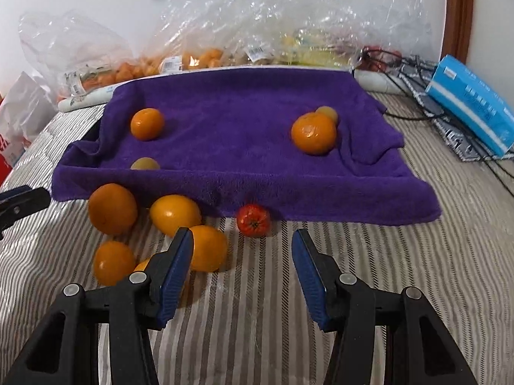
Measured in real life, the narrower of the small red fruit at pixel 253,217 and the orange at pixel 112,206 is the small red fruit.
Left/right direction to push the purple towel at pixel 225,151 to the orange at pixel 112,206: left.
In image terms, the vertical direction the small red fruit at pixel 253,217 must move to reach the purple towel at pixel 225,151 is up.
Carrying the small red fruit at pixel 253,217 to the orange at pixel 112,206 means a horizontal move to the left in the frame.
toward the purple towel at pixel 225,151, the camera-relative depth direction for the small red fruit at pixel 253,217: farther
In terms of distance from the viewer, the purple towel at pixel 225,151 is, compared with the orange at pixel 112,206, farther.
